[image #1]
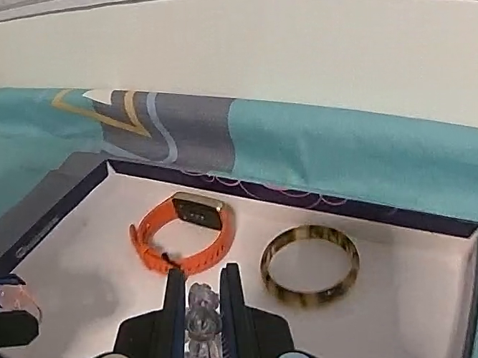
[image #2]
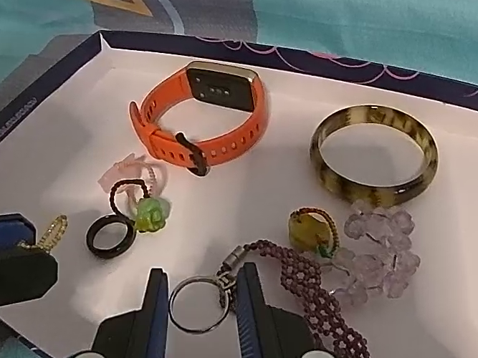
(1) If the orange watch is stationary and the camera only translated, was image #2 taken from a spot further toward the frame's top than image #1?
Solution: No.
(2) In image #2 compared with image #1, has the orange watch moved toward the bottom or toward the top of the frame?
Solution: Toward the top.
